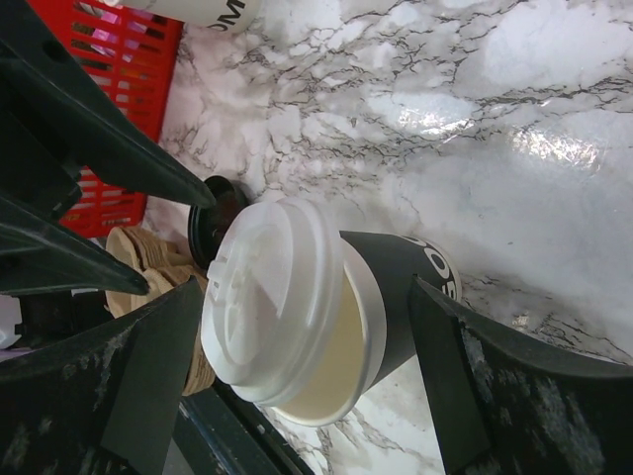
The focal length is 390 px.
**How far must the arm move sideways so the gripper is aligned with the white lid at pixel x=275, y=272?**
10 mm to the left

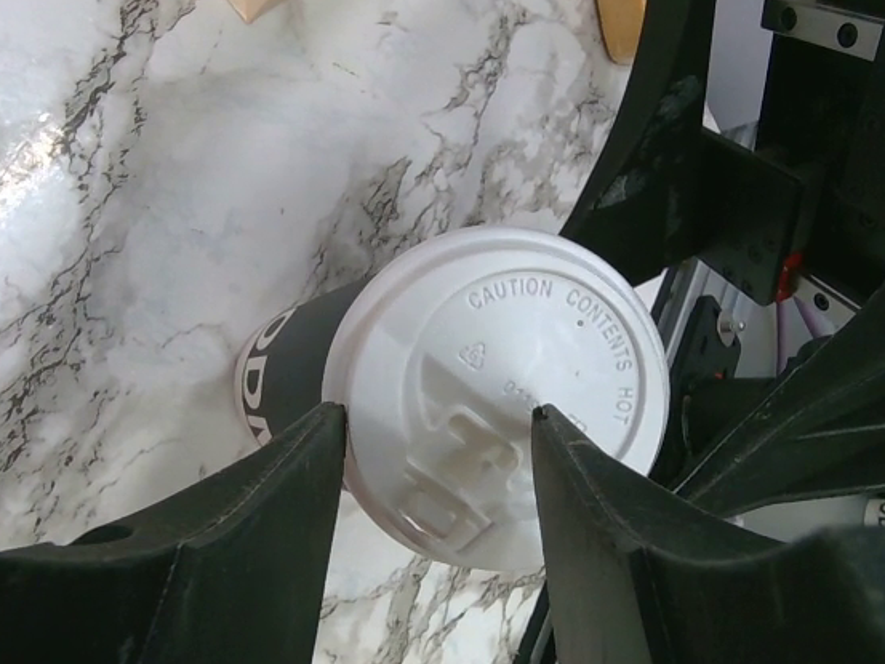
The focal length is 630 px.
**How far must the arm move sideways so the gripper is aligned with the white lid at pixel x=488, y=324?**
12 mm to the right

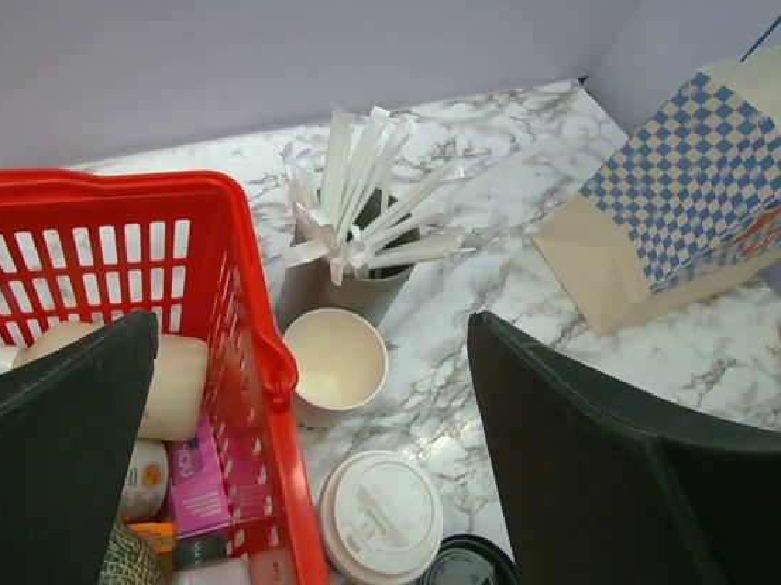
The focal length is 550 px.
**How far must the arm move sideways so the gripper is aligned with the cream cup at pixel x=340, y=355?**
13 mm to the right

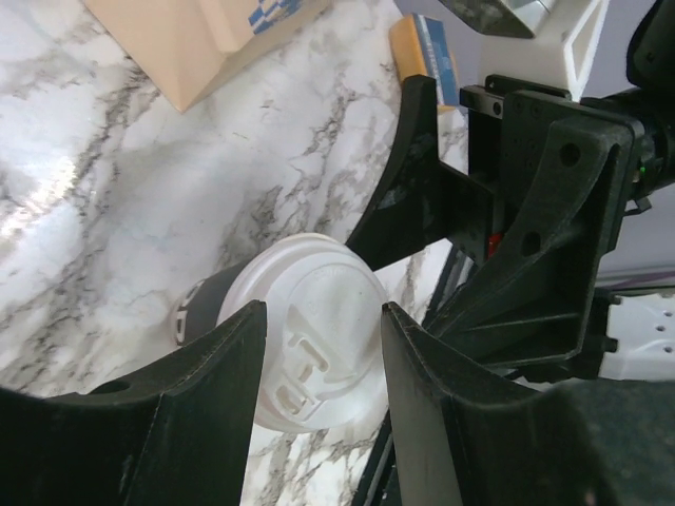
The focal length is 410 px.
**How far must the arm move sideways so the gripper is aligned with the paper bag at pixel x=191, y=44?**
80 mm to the left

